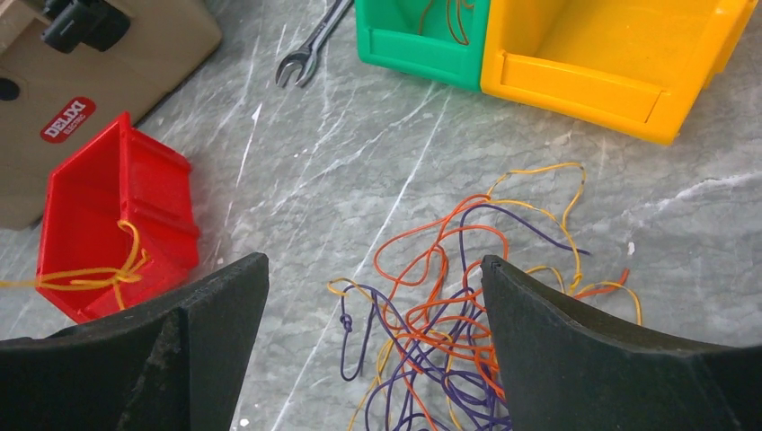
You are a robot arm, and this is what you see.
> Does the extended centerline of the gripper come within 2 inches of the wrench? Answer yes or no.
no
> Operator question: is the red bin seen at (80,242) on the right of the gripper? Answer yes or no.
no
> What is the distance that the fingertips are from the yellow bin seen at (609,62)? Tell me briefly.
Estimated at 9.1 inches.
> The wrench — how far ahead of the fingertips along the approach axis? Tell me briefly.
That'd be 12.1 inches.
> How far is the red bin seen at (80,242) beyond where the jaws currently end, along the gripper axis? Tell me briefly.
Around 5.7 inches to go.
